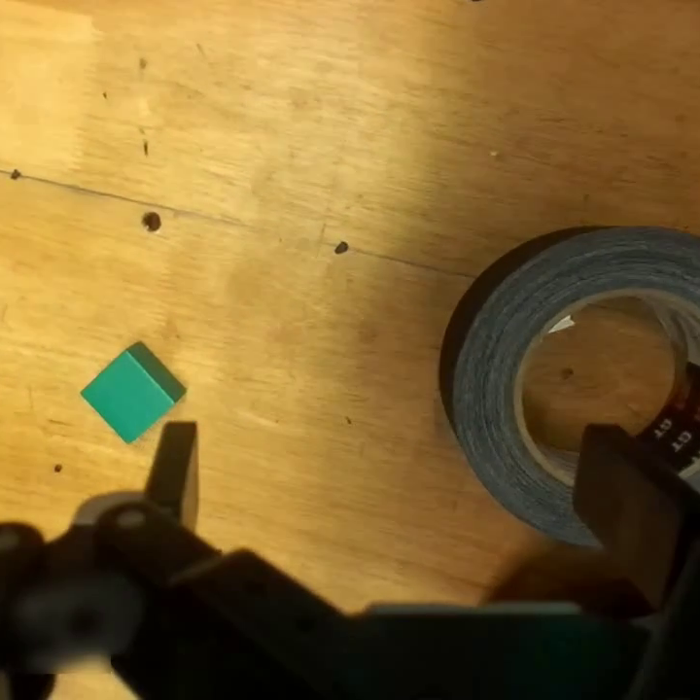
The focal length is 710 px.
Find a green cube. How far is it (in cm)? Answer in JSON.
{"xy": [130, 393], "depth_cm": 33.1}
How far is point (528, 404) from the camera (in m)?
0.326
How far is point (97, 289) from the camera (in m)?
0.345
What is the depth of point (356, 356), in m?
0.334
